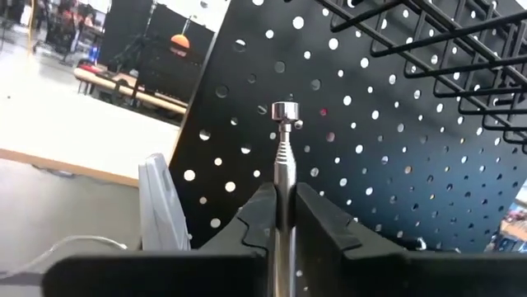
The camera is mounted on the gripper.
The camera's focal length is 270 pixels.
[INFO] viewer distance to the peg board located at <370, 148>: 0.19 metres
[INFO] lateral correction for the peg board located at <370, 148>: Right
